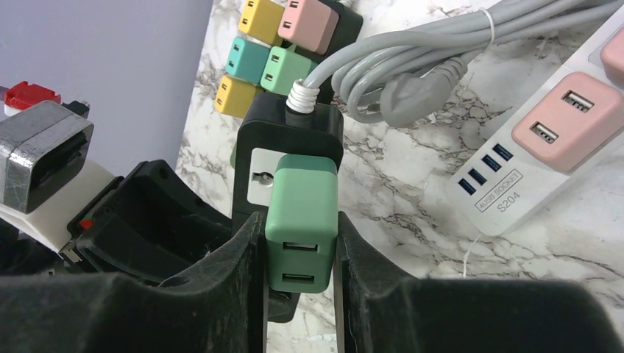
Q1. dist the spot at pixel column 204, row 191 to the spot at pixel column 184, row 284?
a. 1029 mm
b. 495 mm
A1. b

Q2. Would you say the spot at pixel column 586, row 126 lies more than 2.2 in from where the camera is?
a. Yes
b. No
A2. a

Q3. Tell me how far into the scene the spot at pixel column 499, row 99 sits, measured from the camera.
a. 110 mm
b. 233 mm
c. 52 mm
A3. b

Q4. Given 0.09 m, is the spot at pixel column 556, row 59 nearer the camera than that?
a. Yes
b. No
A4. b

